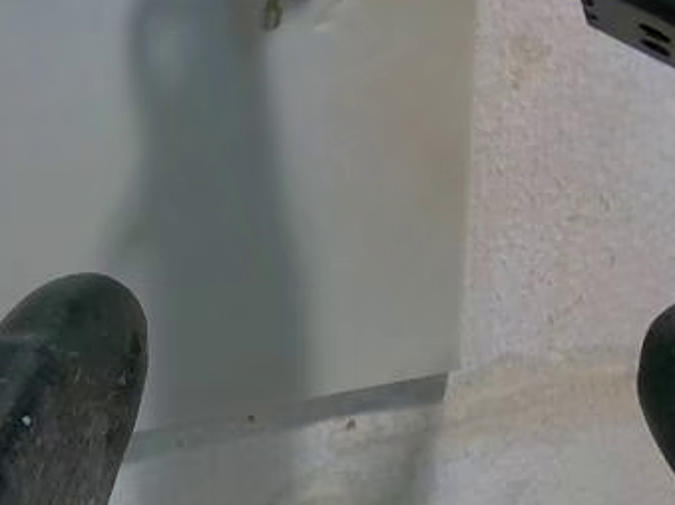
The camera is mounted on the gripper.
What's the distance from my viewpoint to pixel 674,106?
269 mm
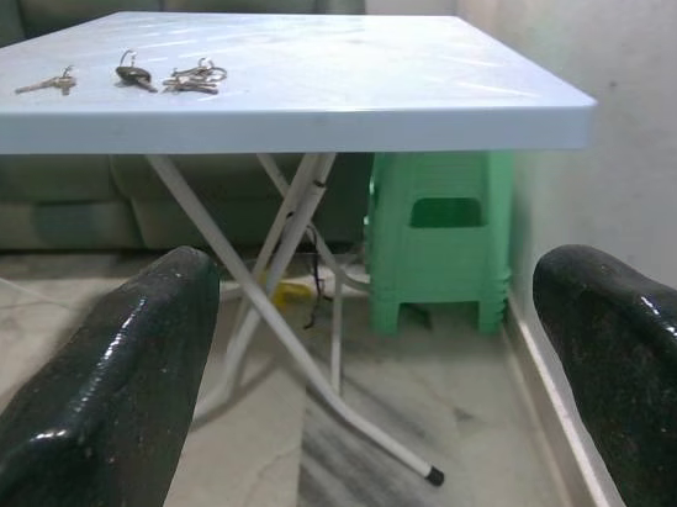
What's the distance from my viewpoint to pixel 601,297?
78 mm
